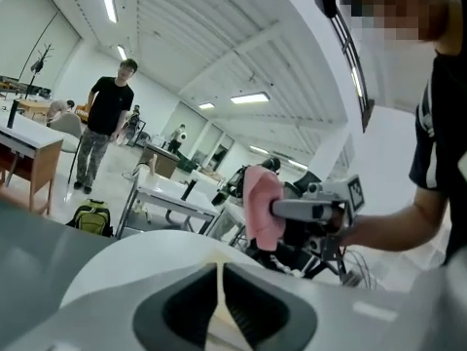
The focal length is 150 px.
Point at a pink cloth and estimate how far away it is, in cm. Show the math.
Pixel: (263, 210)
Edges: (261, 166), (266, 251)
Span in the image = sqrt((266 - 261)^2 + (251 - 166)^2) = 85 px
Physical span: about 12.6 cm
Depth = focal length * physical span / span in the image = 150 * 12.6 / 85 = 22.2 cm
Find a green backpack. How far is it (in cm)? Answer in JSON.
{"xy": [93, 217], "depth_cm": 97.0}
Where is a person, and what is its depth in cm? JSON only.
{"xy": [106, 128], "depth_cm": 140.6}
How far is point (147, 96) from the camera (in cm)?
456.9
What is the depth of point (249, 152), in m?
5.499
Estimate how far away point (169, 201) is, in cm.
103.6
